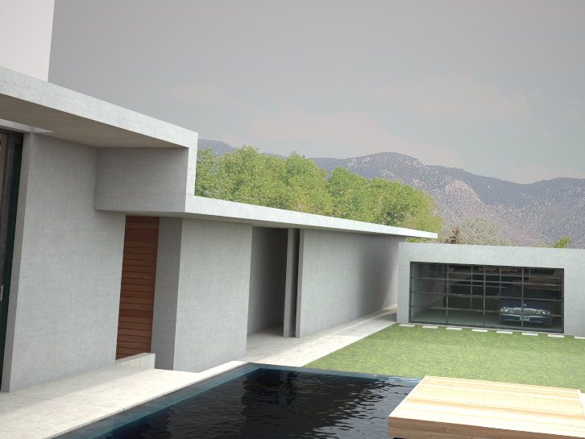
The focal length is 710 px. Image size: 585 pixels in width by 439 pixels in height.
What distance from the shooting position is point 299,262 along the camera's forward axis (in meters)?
19.9

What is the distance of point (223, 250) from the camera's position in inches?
590

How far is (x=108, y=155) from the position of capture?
10643mm

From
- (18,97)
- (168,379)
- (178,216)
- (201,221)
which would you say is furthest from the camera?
(201,221)

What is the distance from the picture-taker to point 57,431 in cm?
758

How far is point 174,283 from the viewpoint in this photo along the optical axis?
13.3m

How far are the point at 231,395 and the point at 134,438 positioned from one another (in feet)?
7.38

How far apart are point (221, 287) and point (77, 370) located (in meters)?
4.72

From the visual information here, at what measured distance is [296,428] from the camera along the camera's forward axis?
792cm

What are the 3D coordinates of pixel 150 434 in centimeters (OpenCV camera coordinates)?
(-144, 218, 758)

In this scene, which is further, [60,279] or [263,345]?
[263,345]

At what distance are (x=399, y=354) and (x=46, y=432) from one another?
11304 millimetres

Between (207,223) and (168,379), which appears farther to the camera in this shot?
(207,223)

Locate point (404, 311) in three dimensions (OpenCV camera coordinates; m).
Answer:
(3.91, 3.17, 24.84)

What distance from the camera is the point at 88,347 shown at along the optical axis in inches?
424

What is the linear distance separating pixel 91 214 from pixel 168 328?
133 inches

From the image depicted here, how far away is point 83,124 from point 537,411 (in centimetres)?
612

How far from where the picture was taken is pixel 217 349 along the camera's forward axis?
14.9m

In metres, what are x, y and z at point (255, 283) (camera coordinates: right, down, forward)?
(-1.03, 1.82, 20.58)

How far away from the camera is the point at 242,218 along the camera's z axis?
12.5m

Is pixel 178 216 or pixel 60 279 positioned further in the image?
pixel 178 216

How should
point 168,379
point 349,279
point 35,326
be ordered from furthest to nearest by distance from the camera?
point 349,279
point 168,379
point 35,326

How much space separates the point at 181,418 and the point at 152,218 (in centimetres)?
610
